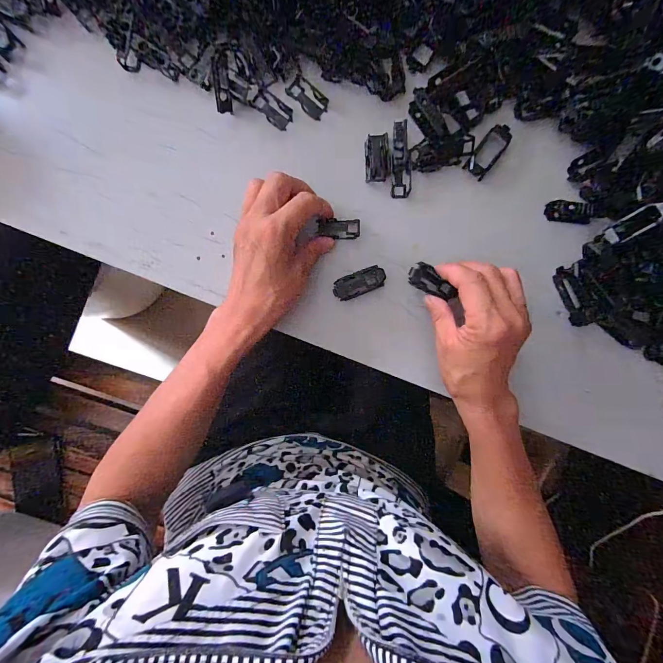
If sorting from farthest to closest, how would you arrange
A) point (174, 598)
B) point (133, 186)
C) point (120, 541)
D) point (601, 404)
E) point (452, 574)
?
point (601, 404)
point (133, 186)
point (120, 541)
point (452, 574)
point (174, 598)

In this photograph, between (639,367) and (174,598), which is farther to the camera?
(639,367)

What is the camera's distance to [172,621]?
175 mm

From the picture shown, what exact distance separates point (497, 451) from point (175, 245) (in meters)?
0.352

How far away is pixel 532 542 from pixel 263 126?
453 mm

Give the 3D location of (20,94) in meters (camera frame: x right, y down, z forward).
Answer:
(-0.290, -0.221, 0.319)

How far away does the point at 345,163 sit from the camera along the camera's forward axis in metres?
0.325

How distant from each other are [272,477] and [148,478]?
11.9 centimetres

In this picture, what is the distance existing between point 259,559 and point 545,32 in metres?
0.481

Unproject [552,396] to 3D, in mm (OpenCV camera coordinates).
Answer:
(249, 73, 386)

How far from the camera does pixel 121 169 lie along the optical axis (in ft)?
1.065

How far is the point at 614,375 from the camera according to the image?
0.352 m

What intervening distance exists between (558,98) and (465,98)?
8.7 cm

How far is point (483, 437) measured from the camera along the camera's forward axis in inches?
11.93

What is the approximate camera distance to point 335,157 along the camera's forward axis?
1.067ft

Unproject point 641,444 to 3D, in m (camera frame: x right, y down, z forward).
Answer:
(0.329, 0.119, 0.363)

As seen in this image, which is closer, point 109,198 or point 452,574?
point 452,574

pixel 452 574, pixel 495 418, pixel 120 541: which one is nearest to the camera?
pixel 452 574

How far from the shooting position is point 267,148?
1.073 feet

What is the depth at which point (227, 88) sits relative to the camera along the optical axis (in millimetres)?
310

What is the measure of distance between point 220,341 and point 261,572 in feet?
0.553

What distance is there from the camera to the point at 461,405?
30.1 cm

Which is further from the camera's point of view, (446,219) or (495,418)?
(446,219)
